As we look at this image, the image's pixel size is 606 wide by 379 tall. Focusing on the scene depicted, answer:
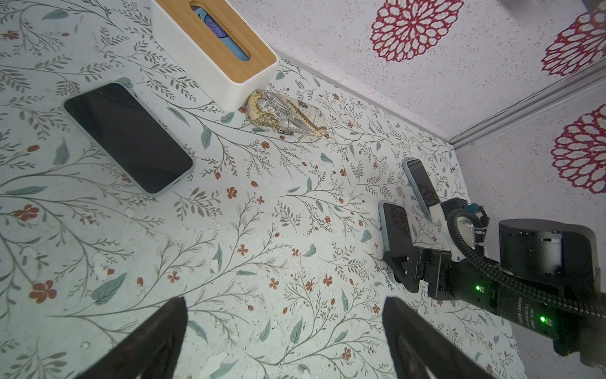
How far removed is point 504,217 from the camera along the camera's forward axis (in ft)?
2.06

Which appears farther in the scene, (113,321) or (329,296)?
(329,296)

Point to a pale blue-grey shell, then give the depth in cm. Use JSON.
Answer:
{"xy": [128, 138], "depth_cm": 26.8}

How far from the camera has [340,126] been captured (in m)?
0.47

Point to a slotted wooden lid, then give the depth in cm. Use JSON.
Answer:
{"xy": [213, 49], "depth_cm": 31.2}

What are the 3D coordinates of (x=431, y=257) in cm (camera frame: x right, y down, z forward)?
(23.0, 10.5, 34.0)

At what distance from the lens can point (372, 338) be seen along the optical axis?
0.33 metres

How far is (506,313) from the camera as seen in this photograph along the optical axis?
0.833ft

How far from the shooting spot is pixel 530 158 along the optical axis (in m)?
0.60

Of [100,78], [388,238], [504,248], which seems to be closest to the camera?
[504,248]

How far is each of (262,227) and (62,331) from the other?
8.59 inches

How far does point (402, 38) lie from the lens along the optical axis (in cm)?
48.7

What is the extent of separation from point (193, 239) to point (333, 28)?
480mm

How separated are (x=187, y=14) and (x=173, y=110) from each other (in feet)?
0.44

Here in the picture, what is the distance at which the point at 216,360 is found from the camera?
23.7 centimetres

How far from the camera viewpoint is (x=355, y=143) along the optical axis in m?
0.48

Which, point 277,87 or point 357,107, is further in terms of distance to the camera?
point 357,107

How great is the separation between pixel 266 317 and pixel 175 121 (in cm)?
28.5

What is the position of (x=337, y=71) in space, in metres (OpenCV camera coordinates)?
(0.126, -0.279, 0.542)
